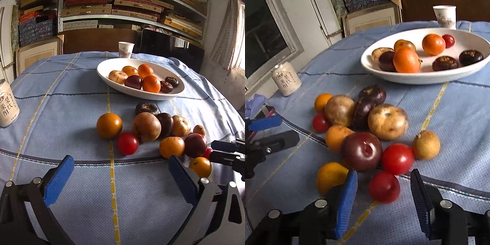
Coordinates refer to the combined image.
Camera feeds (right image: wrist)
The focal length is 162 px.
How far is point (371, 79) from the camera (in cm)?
28.8
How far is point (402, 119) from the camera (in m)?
0.166
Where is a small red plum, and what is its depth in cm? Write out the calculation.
Location: (385, 186)
Edge pixels: (369, 184), (400, 191)
Size in pixels = √((400 - 369)² + (191 - 184)²) = 32 px
True size ≈ 2.6 cm
Distance from the camera = focal length · true size / size in pixels = 162 · 2.6 / 32 = 13.2 cm
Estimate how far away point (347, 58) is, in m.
0.423
